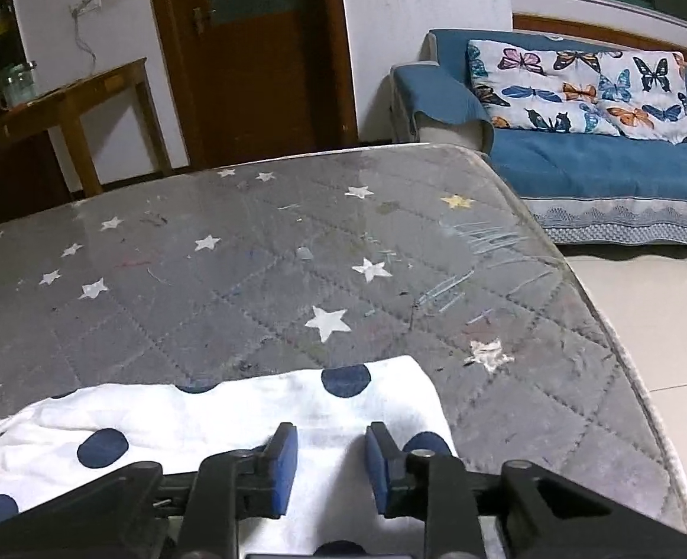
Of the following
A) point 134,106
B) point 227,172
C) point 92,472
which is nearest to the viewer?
point 92,472

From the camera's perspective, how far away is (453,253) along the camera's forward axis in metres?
0.28

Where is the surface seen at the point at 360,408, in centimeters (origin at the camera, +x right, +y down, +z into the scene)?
(0.6, 4.2, 14.0)

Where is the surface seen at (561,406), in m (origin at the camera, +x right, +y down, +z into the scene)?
(0.099, 0.054, 0.175)

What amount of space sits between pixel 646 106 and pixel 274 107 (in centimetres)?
181.9

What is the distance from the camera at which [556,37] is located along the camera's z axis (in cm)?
160.1

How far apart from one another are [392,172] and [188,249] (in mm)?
196

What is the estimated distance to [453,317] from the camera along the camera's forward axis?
0.23 meters

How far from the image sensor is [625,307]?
1.16m

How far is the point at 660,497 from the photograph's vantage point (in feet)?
0.42

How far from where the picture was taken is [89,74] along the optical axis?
1801 millimetres

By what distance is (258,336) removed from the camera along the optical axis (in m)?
0.23

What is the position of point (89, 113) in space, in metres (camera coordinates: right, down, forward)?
(-1.311, -0.909, 1.923)

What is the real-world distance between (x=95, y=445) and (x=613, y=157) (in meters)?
1.60

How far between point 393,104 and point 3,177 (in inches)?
91.36

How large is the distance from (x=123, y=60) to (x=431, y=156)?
6.683 feet

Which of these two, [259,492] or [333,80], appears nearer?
[259,492]

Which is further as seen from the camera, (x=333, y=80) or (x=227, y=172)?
(x=333, y=80)

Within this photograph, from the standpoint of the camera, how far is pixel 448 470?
8.5 cm

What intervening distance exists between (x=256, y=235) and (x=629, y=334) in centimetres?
118.2

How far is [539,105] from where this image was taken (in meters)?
1.51

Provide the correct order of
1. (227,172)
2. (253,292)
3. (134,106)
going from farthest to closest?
1. (134,106)
2. (227,172)
3. (253,292)

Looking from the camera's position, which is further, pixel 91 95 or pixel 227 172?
pixel 91 95
